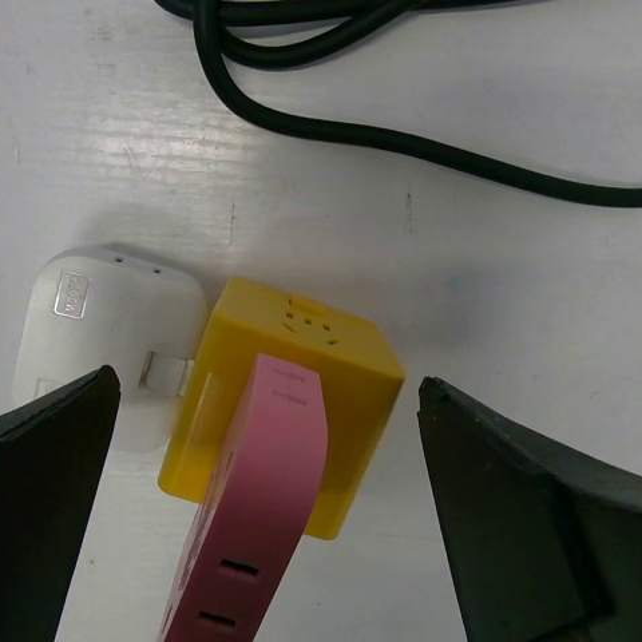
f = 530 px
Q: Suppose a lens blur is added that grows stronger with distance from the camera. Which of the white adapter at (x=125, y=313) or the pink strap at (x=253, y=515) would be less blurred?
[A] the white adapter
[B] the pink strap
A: [B] the pink strap
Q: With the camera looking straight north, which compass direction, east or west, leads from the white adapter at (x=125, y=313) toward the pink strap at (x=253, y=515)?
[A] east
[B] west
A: [A] east
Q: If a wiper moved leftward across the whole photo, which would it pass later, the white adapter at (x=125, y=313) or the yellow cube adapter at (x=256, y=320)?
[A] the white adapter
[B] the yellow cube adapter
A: [A] the white adapter
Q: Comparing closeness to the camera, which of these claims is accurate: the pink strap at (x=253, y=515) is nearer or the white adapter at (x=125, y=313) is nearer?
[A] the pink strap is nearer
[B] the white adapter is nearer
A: [A] the pink strap is nearer
